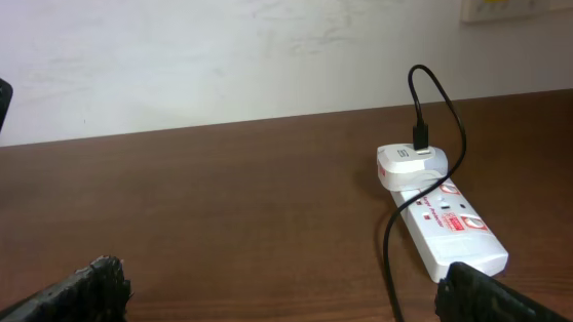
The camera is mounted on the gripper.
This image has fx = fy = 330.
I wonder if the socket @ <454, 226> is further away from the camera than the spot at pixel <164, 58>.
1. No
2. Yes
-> 1. No
